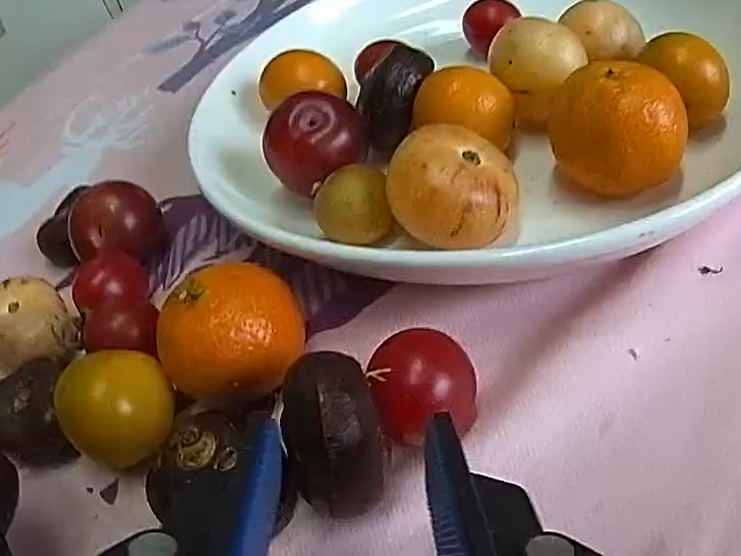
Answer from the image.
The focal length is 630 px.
please estimate depth for the yellow-green round fruit at pixel (113, 407)
I need it in inches. Return JSON.
Answer:
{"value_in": 6.7}
I'm about to grab the large orange mandarin at pixel (231, 331). How wide is it? I need it in inches. Return JSON.
Answer:
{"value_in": 1.7}
For the red cherry tomato at pixel (421, 383) and the large orange mandarin at pixel (231, 331), whose distance to the camera is larger? Return JSON.
Answer:
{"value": "large orange mandarin"}
how far the large orange mandarin at pixel (231, 331) from the yellow-green round fruit at pixel (113, 407)
I need it in inches. Return JSON.
Answer:
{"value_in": 1.7}
